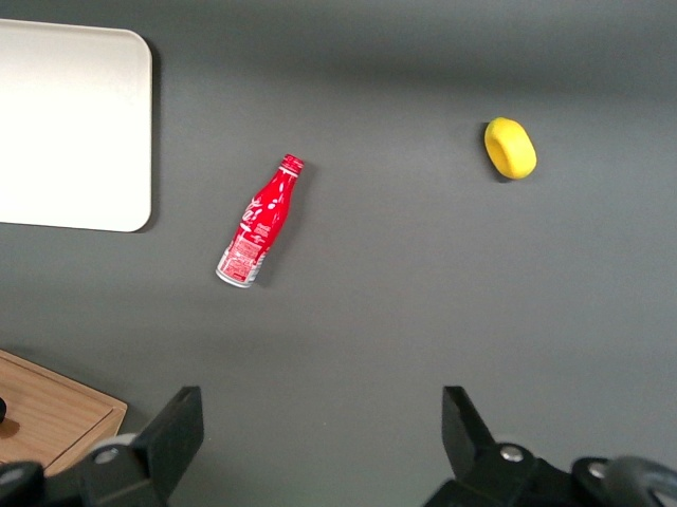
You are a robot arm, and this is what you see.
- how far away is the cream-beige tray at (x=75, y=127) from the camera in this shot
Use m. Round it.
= 0.55
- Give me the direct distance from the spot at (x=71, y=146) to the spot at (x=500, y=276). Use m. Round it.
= 0.63
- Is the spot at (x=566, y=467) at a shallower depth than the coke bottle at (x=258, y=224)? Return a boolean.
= False
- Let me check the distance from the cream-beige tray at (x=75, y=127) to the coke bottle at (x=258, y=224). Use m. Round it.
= 0.29
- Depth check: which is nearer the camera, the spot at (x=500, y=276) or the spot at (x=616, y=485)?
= spot at (x=616, y=485)
